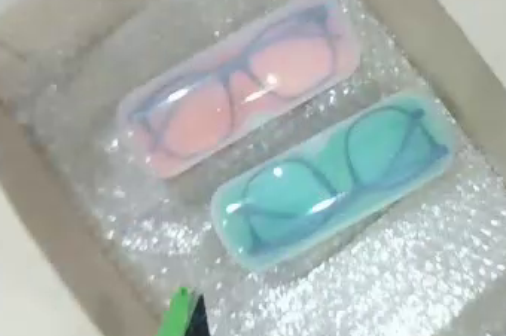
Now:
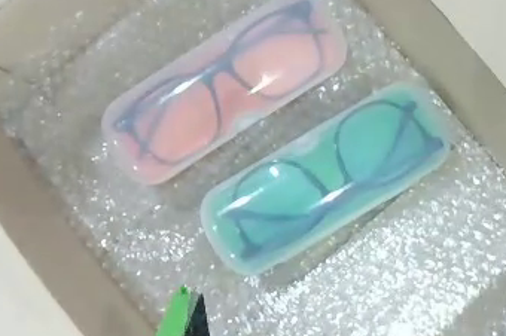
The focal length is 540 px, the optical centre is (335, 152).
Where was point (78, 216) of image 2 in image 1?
[87, 206]
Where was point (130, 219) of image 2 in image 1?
[139, 211]
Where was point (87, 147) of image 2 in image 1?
[99, 138]
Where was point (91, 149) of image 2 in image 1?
[103, 140]
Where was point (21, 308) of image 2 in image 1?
[30, 294]
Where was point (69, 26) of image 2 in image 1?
[88, 17]
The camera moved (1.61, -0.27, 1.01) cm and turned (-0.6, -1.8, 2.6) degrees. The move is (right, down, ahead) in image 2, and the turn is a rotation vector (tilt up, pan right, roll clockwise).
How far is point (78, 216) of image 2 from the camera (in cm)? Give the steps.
In image 1: (87, 206)
Lens distortion: too large to triangulate
Estimated depth ~ 31.9 cm
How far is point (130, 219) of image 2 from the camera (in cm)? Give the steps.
In image 1: (139, 211)
Lens distortion: too large to triangulate
Estimated depth ~ 32.3 cm
